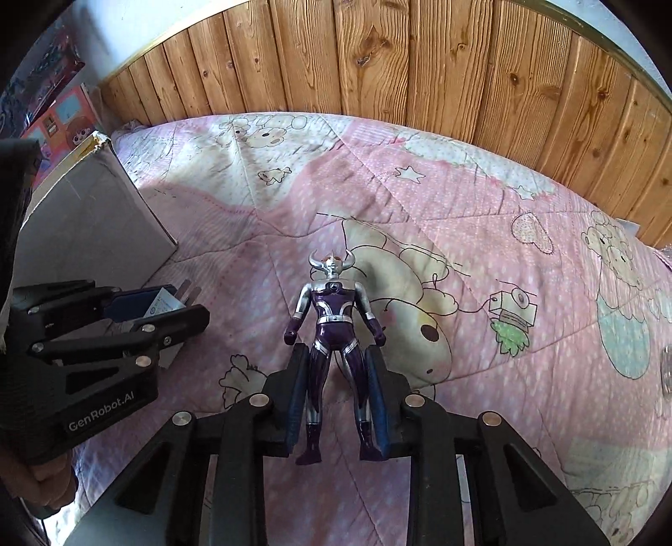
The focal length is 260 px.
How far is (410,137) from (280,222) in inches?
6.45

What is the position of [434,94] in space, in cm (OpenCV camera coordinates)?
(10.2, -19.8, 19.2)

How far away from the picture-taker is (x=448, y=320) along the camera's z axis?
13.1 centimetres

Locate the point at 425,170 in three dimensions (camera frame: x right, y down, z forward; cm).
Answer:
(7.9, -10.3, 19.7)

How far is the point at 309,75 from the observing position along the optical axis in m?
0.233

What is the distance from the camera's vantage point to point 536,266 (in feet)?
0.453

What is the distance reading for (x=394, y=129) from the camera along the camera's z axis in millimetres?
233

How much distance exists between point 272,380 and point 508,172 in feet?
0.839

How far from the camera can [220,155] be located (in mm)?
257

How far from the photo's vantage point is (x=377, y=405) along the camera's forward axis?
0.255ft

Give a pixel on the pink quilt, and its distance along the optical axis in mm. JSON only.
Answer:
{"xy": [483, 261], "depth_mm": 146}

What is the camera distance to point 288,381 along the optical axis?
0.285 ft

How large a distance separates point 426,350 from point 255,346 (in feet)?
0.301

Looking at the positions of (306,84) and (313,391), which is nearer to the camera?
(313,391)

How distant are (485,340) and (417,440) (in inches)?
3.38

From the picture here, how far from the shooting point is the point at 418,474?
0.159 feet

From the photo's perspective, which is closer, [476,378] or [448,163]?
[476,378]

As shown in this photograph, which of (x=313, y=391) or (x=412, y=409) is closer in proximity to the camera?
(x=412, y=409)
